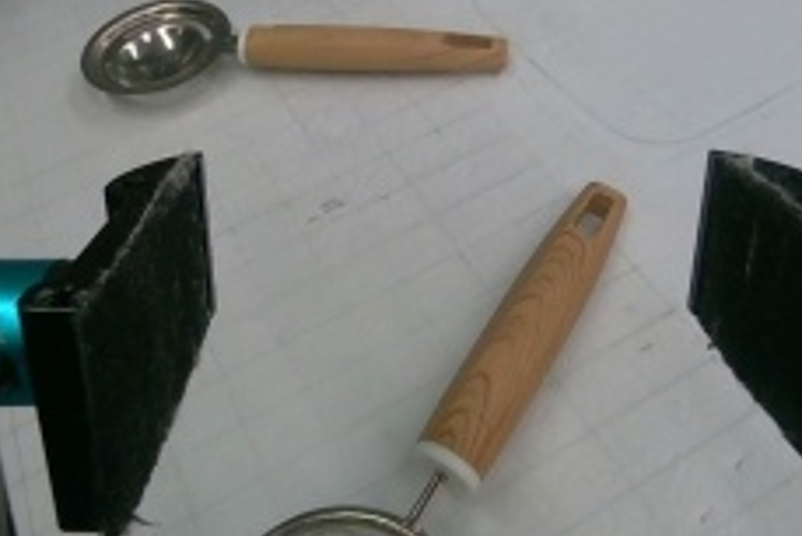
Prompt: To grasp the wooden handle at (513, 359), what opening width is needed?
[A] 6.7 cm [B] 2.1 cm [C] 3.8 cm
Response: B

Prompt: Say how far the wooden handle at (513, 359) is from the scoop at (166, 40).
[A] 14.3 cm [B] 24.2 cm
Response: B

